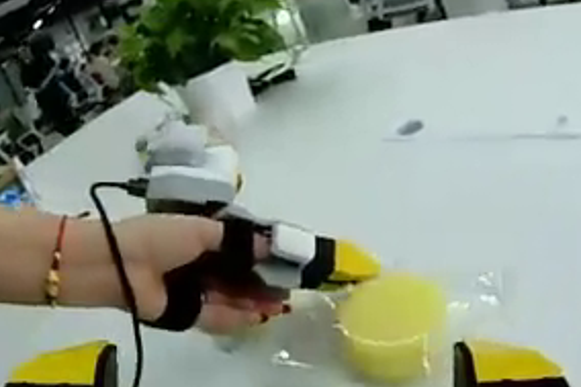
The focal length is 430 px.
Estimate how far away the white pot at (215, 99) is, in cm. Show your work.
Real size ~ 13.6 cm
Edges: (189, 113), (248, 86)
Size in the image = sqrt((248 - 189)**2 + (113 - 86)**2) = 65 px
Depth = focal length * real size / size in the image = 430 * 13.6 / 65 = 90.0 cm
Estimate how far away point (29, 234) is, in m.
0.23
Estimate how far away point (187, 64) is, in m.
0.82
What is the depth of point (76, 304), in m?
0.24
